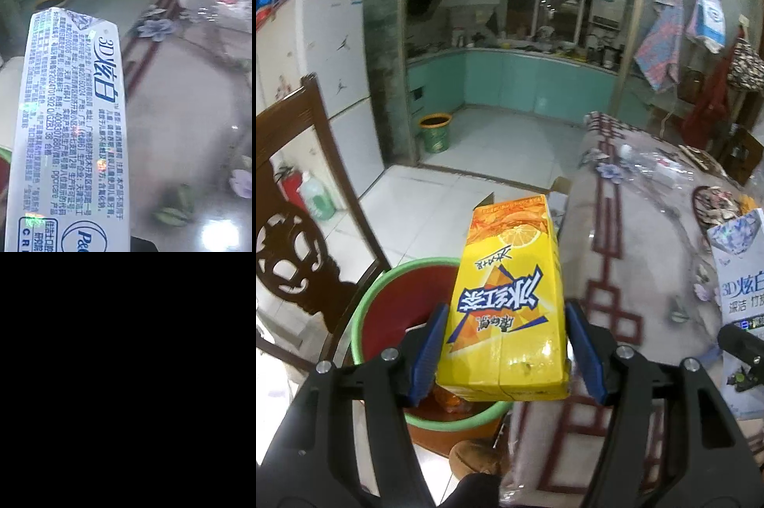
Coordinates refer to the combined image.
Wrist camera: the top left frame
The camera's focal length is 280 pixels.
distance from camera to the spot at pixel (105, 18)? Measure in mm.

2071

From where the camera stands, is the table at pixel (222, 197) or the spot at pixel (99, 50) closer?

spot at pixel (99, 50)

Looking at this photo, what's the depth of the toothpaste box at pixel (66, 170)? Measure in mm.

85

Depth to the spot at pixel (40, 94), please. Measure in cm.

9.2

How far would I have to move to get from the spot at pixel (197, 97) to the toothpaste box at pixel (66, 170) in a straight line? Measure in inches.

9.9

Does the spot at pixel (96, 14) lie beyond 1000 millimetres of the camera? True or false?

True.

